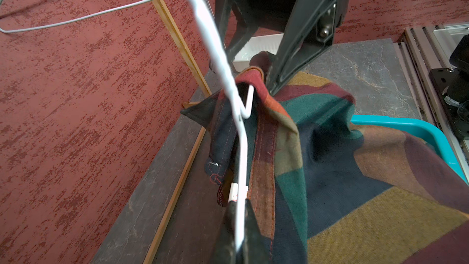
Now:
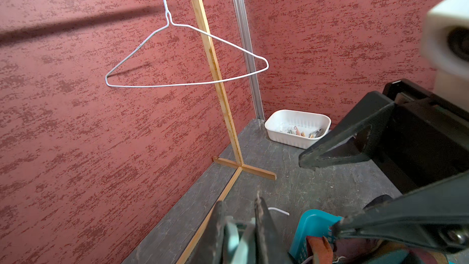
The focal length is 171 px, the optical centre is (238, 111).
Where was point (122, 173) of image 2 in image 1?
[79, 138]
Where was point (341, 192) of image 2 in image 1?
hidden
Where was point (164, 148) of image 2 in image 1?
[122, 103]
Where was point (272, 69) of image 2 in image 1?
out of view
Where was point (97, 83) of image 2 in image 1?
out of view
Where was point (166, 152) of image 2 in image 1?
[127, 107]
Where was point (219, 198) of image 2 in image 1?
[198, 137]
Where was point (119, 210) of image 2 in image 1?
[93, 175]
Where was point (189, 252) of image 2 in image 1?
[181, 188]
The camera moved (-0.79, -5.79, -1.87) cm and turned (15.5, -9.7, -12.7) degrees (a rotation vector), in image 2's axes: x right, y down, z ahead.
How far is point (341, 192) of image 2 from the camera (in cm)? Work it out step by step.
Match in image 1: hidden, so can't triangulate
Depth ≈ 48.6 cm
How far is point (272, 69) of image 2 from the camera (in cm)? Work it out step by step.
Match in image 1: out of view, so can't triangulate
Depth ≈ 80.3 cm
